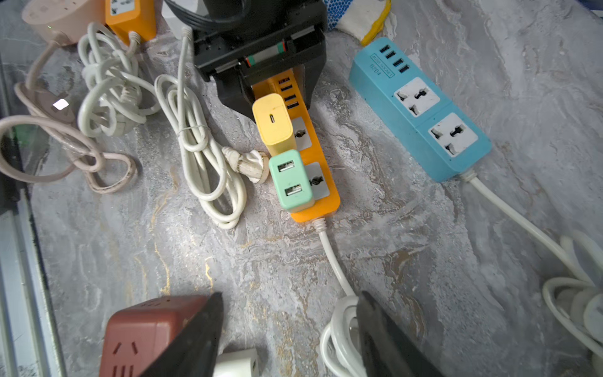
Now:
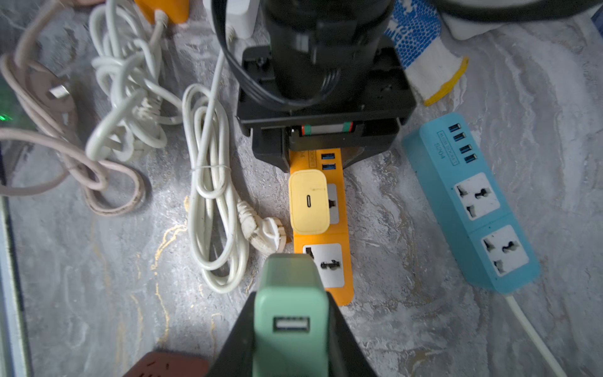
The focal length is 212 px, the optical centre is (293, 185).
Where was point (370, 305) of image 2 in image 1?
[347, 220]
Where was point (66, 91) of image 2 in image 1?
[66, 103]
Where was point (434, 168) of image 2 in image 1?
[374, 85]
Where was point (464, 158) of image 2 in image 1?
[398, 70]
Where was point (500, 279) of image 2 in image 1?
[454, 159]
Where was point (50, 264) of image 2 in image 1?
[67, 246]
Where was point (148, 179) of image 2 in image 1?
[139, 161]
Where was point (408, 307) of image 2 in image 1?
[383, 214]
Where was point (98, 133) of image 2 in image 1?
[83, 108]
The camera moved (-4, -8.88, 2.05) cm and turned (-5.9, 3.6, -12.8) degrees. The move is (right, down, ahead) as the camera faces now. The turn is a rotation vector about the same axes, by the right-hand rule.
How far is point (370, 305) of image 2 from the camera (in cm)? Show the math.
In image 1: (347, 220)
Lens distortion: small, but non-square pixels can throw off triangulation
Depth ~ 20.8 cm
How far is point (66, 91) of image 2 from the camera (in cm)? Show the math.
In image 1: (66, 103)
Lens distortion: small, but non-square pixels can throw off triangulation
Depth ~ 19.7 cm
